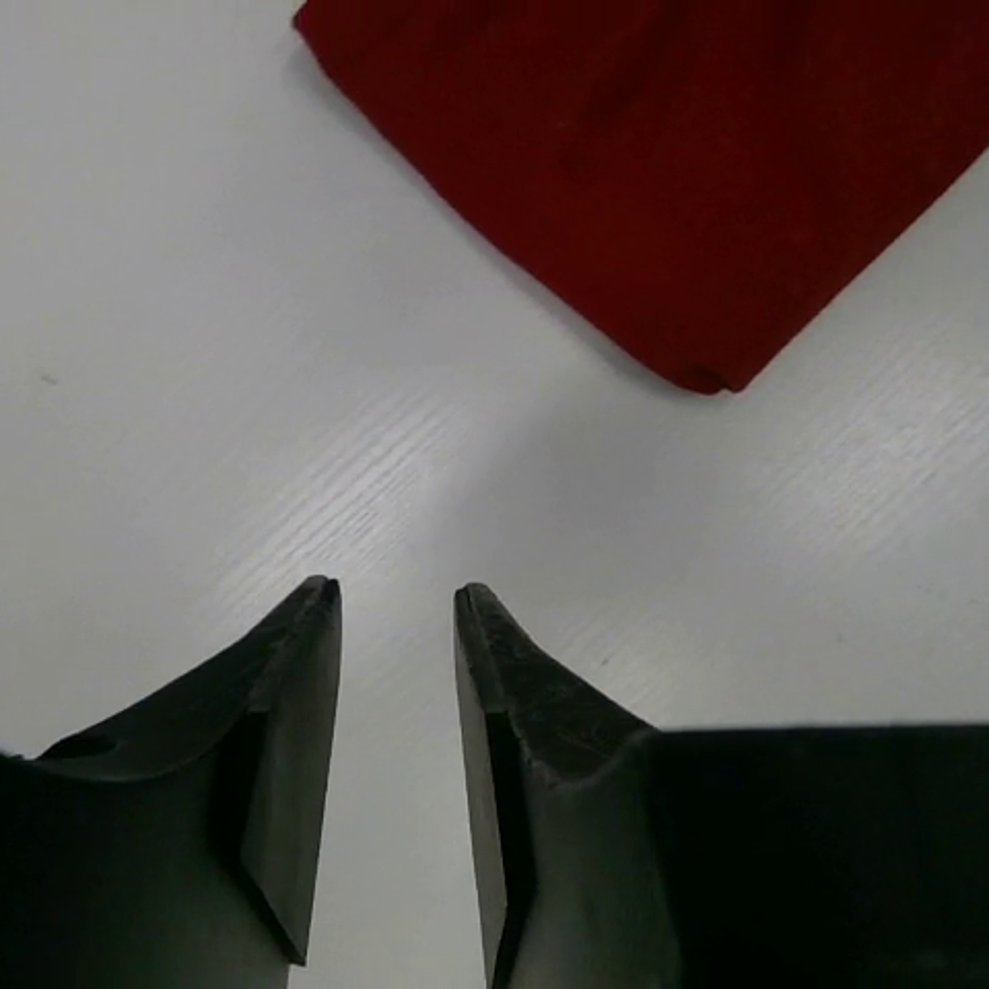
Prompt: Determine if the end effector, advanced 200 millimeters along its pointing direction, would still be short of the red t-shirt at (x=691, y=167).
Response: No.

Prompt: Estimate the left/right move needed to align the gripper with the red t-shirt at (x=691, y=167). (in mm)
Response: 91 to the right

